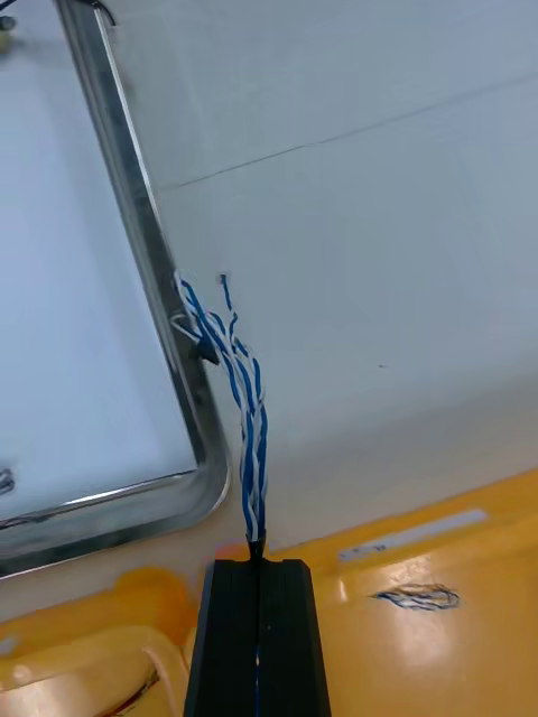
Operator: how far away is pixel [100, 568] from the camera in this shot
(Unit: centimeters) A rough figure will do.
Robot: It's roughly 29 cm from the lens.
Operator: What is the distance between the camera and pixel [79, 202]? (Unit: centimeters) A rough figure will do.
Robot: 26 cm or so.
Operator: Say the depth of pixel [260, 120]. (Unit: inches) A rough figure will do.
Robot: Roughly 10 in.
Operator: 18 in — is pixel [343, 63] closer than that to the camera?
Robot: yes
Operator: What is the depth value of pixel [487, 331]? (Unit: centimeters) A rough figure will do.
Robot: Looks like 28 cm.
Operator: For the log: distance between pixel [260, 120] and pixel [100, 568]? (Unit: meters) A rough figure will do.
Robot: Straight line: 0.30 m.
